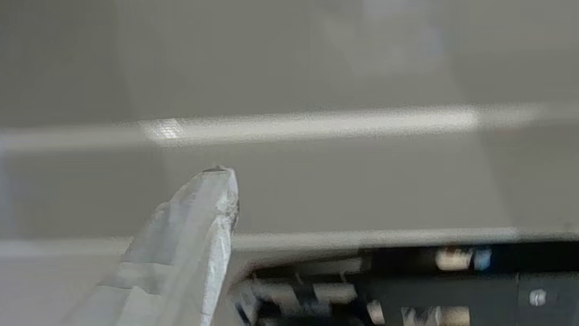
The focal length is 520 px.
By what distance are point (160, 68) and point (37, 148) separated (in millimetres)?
78

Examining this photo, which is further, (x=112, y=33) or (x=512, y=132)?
(x=112, y=33)

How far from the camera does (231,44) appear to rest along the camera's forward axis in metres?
0.29

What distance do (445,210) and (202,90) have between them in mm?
141

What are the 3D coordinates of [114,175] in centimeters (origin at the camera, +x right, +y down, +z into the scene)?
(-9.0, 0.7, 28.8)

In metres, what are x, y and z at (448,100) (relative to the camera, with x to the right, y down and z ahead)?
(0.081, -0.032, 0.257)

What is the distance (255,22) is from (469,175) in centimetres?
14.1

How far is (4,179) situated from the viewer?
30.2 centimetres

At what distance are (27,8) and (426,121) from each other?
0.24 m

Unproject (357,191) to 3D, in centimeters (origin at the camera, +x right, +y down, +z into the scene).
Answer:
(3.5, 1.4, 25.9)

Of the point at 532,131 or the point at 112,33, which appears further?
the point at 112,33

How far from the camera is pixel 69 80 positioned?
1.006ft

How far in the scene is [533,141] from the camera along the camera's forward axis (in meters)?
0.24

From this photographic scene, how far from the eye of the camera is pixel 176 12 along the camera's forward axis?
307 millimetres

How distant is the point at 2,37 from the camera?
325mm

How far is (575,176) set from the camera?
0.775ft

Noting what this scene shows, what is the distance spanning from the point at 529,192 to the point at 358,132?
0.295ft

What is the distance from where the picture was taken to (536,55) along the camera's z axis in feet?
0.83

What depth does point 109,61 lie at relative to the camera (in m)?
0.30

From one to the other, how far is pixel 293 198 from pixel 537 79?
0.449 ft
